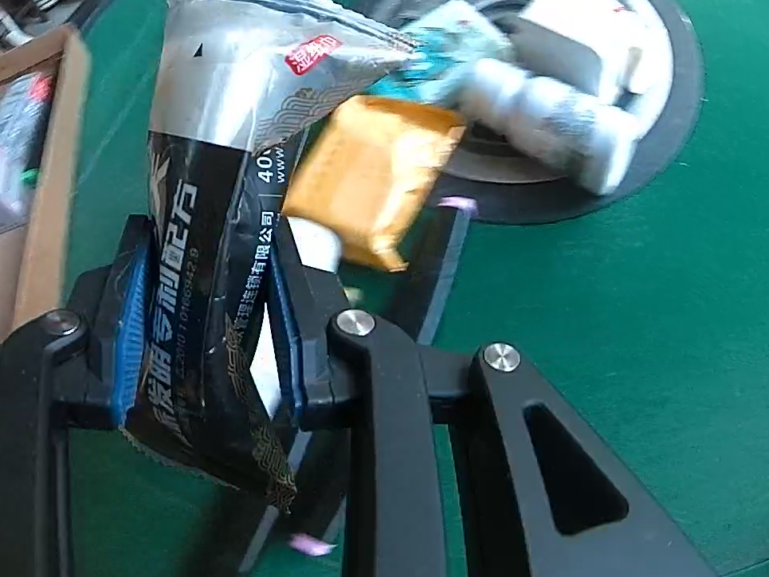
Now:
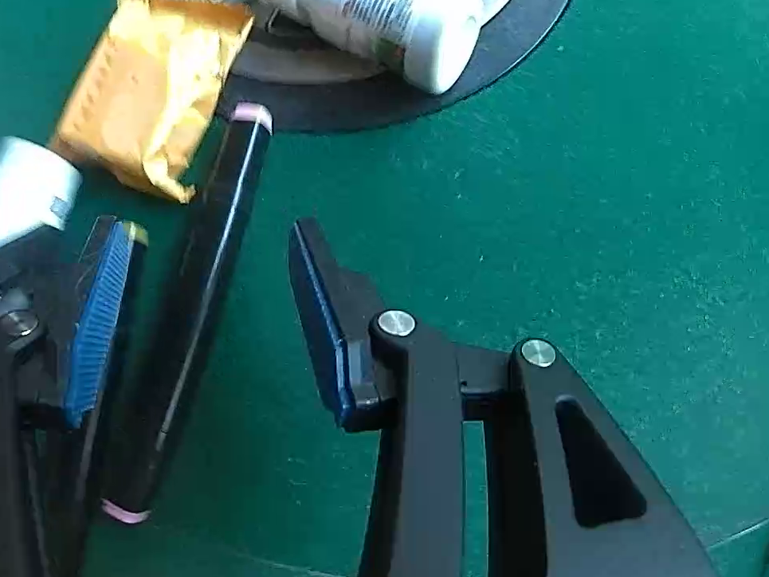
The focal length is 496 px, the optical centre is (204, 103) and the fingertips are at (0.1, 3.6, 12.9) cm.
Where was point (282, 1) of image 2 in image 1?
[485, 112]
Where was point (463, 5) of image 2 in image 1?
[629, 127]
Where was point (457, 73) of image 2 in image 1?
[618, 181]
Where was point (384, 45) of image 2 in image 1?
[573, 155]
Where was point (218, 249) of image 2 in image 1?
[433, 311]
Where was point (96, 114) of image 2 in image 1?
[326, 190]
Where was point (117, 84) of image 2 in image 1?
[346, 166]
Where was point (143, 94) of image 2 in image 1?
[370, 178]
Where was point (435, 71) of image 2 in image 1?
[605, 179]
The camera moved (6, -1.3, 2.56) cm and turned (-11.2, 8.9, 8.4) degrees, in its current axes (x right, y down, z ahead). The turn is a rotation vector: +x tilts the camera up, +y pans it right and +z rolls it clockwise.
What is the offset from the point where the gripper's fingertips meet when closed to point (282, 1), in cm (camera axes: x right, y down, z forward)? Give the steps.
Same point in image 1: (485, 112)
Lens distortion: too large to triangulate
Depth ≈ 17.8 cm
Right of the camera = (x - centre x) × depth / focal length = (282 - 204) × 17.8 / 496 = 2.8 cm
Down from the camera = (y - centre y) × depth / focal length = (1 - 103) × 17.8 / 496 = -3.7 cm
From the fingertips = (right, down, depth) - fingertips = (2.8, -3.7, 17.8) - (0.1, 3.6, 12.9) = (2.7, -7.3, 4.9) cm
Would closing now pinch that exact spot? no
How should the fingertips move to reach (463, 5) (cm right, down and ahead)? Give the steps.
Same point in image 1: (629, 127)
Lens distortion: too large to triangulate
Depth ≈ 13.0 cm
Right of the camera ≈ 7.6 cm
Down from the camera ≈ -2.9 cm
From the fingertips = (right, down, depth) - fingertips = (7.6, -2.9, 13.0) - (0.1, 3.6, 12.9) = (7.5, -6.5, 0.1) cm
Would closing now pinch that exact spot? no
